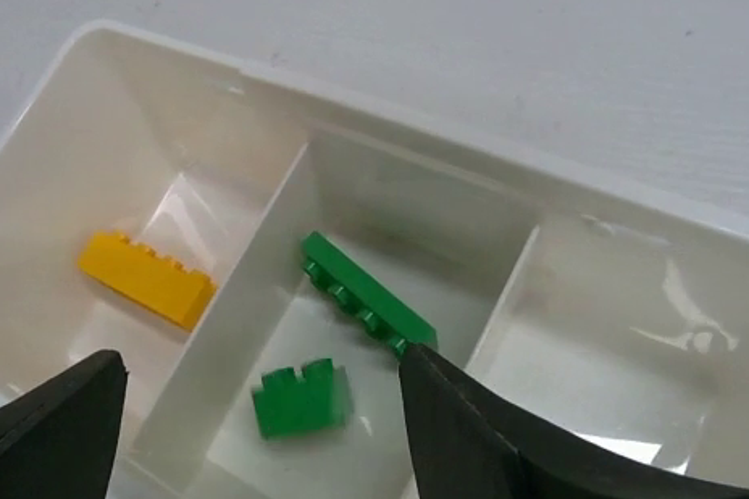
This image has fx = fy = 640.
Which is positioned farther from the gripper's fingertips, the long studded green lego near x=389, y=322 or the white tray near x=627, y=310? The white tray
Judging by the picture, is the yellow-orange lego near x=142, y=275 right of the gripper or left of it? Left
